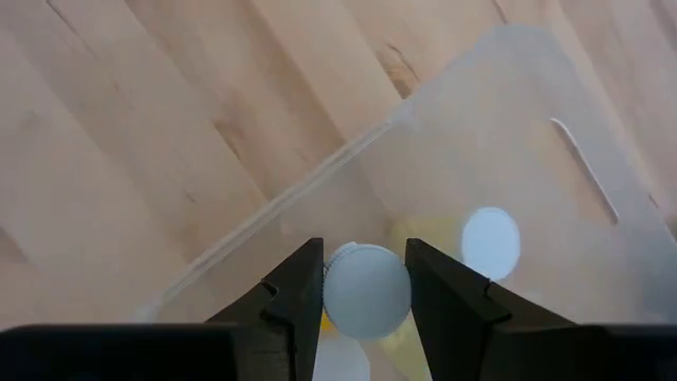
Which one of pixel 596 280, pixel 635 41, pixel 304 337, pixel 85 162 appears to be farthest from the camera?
pixel 635 41

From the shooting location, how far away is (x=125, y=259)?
14.7 cm

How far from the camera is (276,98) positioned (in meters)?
0.17

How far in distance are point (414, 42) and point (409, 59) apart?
0.01 meters

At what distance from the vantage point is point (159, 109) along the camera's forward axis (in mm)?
155

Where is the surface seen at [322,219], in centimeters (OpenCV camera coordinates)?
(-0.7, 1.4, 17.5)

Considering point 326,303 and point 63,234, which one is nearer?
point 326,303

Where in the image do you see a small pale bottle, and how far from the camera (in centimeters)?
(366,291), 9.7 centimeters

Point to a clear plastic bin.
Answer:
[529, 159]

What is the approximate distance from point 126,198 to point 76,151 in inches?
1.09

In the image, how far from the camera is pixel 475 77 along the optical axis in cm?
20.7

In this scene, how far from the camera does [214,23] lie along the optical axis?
164mm

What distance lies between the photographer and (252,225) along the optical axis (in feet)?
0.54

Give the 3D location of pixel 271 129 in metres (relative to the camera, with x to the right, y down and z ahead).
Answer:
(-0.032, -0.031, 0.170)

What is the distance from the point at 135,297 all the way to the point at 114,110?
8.3 cm

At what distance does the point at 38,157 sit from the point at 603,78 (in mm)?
335

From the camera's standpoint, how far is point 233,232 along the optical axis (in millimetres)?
162

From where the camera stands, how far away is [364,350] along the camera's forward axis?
17.8 cm

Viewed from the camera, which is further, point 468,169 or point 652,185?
point 652,185
